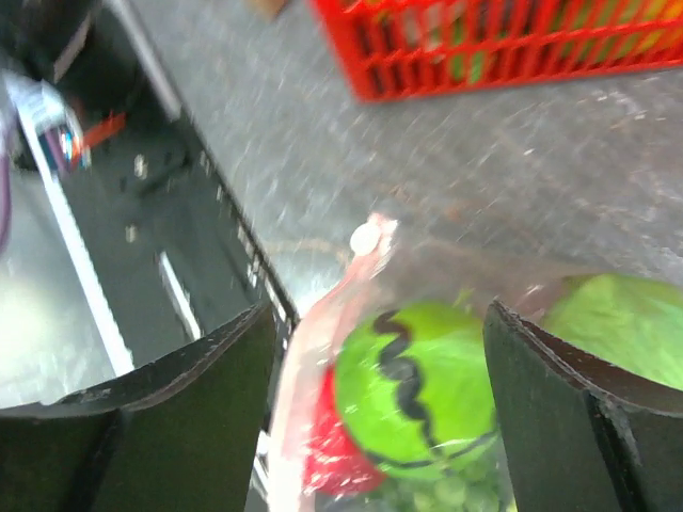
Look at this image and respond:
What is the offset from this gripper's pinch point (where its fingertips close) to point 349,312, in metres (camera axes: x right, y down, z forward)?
(-0.008, 0.009, 0.068)

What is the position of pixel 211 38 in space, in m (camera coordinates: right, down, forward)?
(-0.113, -0.191, 0.416)

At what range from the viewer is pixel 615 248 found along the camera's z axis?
308 millimetres

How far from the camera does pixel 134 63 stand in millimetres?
406

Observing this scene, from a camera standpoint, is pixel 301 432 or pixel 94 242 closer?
pixel 301 432

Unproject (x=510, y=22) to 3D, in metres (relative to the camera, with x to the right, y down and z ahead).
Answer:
(0.105, -0.145, 0.277)

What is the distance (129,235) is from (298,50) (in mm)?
205

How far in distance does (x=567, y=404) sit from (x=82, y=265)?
1.249 ft

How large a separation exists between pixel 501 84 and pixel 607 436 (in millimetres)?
330

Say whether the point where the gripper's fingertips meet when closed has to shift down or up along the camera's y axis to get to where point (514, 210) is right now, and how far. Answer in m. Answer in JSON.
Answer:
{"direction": "up", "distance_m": 0.051}

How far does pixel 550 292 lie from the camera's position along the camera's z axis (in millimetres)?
308

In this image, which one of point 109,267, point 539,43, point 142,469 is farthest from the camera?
point 109,267

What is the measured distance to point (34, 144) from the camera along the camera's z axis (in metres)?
0.414

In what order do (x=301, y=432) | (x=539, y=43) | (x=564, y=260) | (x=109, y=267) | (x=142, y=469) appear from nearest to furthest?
(x=142, y=469)
(x=301, y=432)
(x=539, y=43)
(x=564, y=260)
(x=109, y=267)

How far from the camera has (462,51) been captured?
30.0 cm

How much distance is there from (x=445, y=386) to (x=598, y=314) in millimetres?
101

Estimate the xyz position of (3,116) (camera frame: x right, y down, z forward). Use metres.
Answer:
(-0.292, -0.121, 0.428)

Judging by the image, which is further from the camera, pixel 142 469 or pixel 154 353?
pixel 154 353

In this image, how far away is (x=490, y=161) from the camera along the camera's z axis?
0.341 meters

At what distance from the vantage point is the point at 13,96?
1.421 ft

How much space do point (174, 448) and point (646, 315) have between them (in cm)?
21.9

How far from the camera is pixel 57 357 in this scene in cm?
35.7

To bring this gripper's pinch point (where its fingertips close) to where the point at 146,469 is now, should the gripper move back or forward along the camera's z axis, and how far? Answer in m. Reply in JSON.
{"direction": "back", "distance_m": 0.078}

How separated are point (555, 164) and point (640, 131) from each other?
70 mm

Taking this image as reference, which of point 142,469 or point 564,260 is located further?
point 564,260

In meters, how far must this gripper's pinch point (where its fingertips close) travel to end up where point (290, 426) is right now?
0.064

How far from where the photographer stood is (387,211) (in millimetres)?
345
